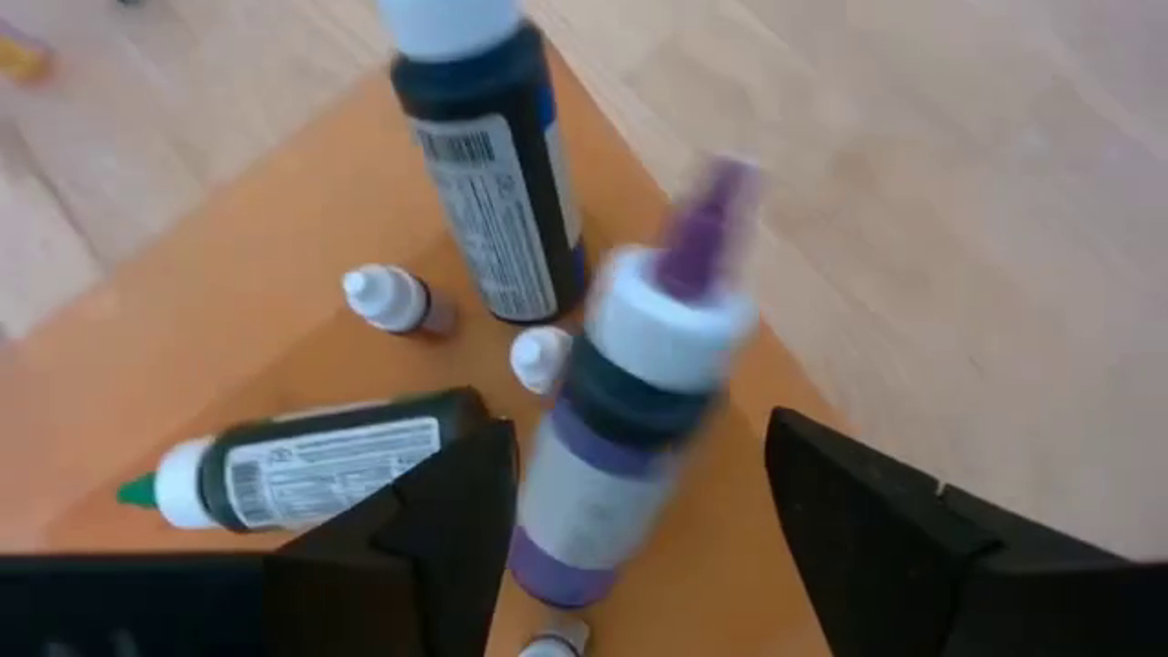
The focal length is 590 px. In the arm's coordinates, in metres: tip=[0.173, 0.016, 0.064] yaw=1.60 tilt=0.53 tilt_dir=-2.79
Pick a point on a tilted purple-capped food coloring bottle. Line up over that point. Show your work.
Tilted purple-capped food coloring bottle: at (612, 438)
Where the gripper would land: (646, 430)
Error right in the image ~ -0.007 m
Error up in the image ~ -0.002 m
Image right, in the arm's axes = (cos(yaw), sin(yaw)) = (cos(1.60), sin(1.60)) = (-0.029, 1.000)
Image up, in the arm's axes = (-sin(yaw), cos(yaw)) = (-1.000, -0.029)
Move = error right * image right + error up * image up = -0.007 * (-0.029, 1.000) + (-0.002) * (-1.000, -0.029) = (0.002, -0.007) m
Target = tip + move = (0.173, 0.016) + (0.002, -0.007) = (0.175, 0.009) m
Distance to move = sqrt(0.002**2 + (-0.007)**2) = 0.007 m
Already lined up (within 0.02 m)? 0.007 < 0.02, so yes
